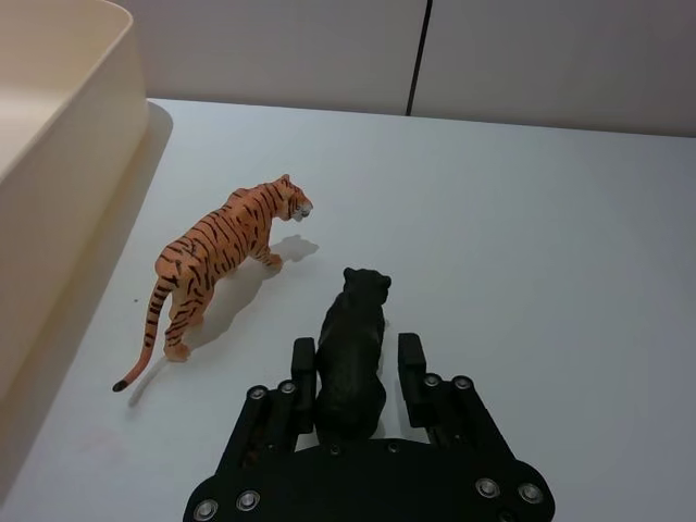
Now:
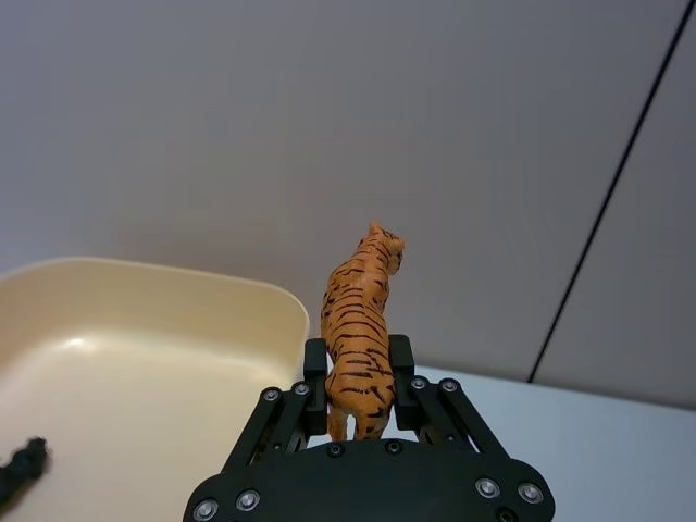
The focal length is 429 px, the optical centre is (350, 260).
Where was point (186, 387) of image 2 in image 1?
[18, 135]
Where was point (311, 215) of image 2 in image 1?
out of view
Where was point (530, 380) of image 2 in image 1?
[408, 112]
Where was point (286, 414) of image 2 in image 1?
on the gripper
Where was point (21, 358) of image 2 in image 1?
out of view
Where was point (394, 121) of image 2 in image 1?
out of view
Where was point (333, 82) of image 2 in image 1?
out of view
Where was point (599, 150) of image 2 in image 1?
out of view
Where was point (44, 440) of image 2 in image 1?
out of view
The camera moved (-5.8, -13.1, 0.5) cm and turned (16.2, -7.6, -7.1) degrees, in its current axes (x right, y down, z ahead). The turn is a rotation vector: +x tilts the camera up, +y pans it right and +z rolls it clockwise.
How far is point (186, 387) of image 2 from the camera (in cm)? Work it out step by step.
Same point in image 1: (18, 135)
Lens distortion: small
With the camera's turn undone = (18, 135) rotated by (-16.2, 7.6, 7.1) degrees = (122, 233)
Shift in y = 233 - 387 = -154 px
Pixels from centre = 233 - 260 = -27 px
Depth = (focal length × move down - pixels from centre × move ahead) / shift = (429 × (-13.1) - (-27) × 0.5) / (-154) = (-5619.9 - (-13.5)) / (-154) = -5606.4 / (-154) = 36.4 cm
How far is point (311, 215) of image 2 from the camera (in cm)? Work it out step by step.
Same point in image 1: out of view, so can't triangulate
Depth by eye ≈ 36.0 cm
